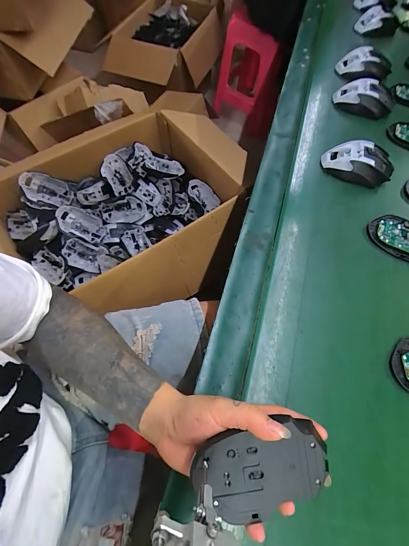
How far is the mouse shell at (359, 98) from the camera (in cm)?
54.3
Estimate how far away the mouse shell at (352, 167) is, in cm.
46.0
